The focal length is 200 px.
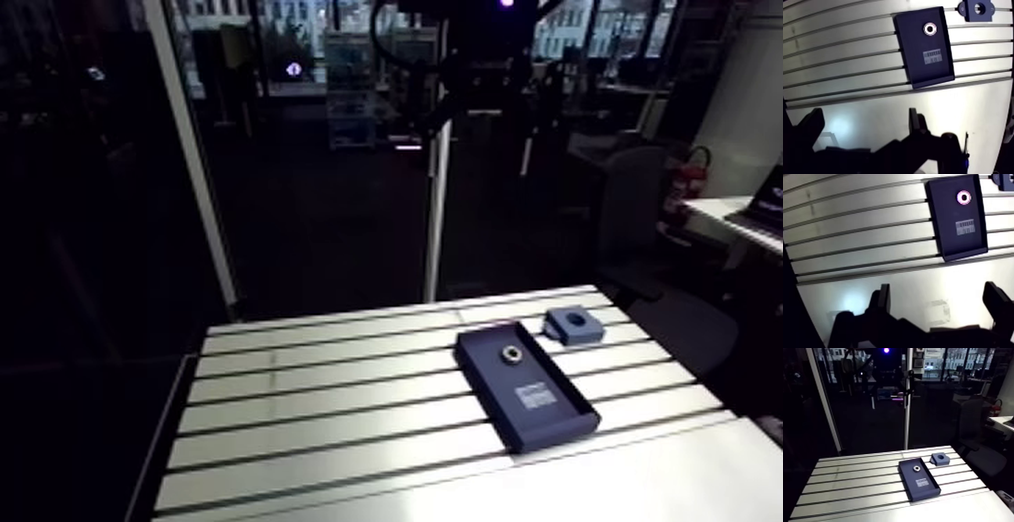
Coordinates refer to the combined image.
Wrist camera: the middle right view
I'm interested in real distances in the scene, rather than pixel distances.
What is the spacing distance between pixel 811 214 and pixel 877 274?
0.807 ft

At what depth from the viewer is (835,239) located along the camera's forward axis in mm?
503

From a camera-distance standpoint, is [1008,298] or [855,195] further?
[855,195]

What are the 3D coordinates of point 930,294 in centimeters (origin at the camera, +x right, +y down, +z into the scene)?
(9.4, 9.7, 55.8)

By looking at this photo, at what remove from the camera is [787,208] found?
469mm

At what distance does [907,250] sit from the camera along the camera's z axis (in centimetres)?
51.5

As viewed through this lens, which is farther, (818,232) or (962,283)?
(962,283)

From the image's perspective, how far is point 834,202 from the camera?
0.465m

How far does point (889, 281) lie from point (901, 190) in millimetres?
246

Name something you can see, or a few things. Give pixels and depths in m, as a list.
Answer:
- smooth plate (907, 289): 0.549 m
- white label (965, 225): 0.480 m
- bearing (964, 196): 0.448 m
- slotted aluminium table (857, 233): 0.498 m
- dark blue tray (958, 238): 0.494 m
- housing (1012, 177): 0.432 m

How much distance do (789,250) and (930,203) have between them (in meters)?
0.420

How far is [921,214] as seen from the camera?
47.8 centimetres

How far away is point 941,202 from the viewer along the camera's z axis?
1.502 ft

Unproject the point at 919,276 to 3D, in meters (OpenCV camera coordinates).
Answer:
(0.058, 0.044, 0.534)

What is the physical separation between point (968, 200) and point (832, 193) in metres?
0.342

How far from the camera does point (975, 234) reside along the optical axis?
1.602 feet

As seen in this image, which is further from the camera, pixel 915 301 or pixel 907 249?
pixel 915 301

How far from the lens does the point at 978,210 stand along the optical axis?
1.520 ft
